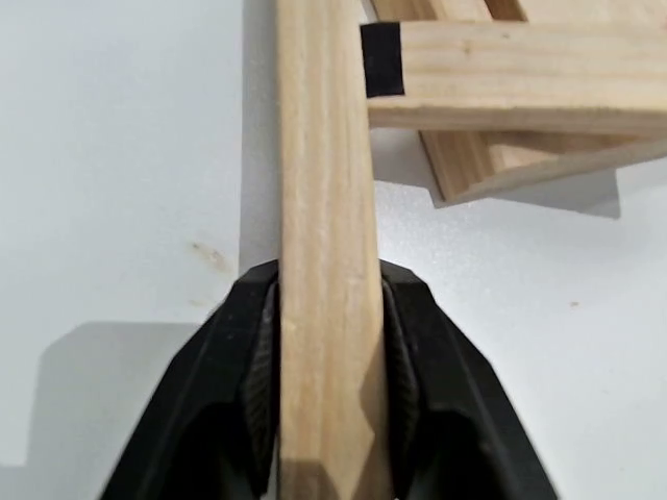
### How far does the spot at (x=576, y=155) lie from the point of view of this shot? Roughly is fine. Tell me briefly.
The distance from the camera to the spot at (x=576, y=155) is 100 millimetres.

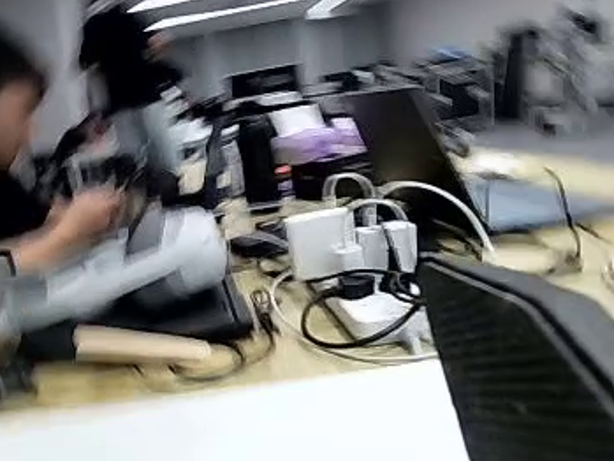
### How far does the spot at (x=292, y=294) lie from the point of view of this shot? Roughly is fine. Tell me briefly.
The distance from the camera to the spot at (x=292, y=294) is 675 millimetres.

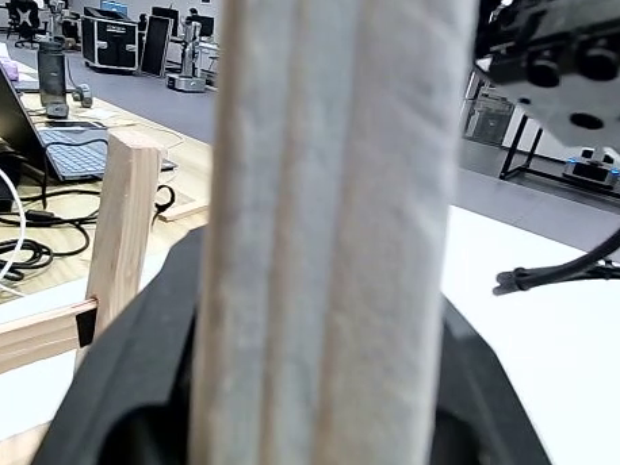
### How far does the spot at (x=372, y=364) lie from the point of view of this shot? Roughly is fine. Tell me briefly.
The distance from the camera to the spot at (x=372, y=364) is 53 millimetres.

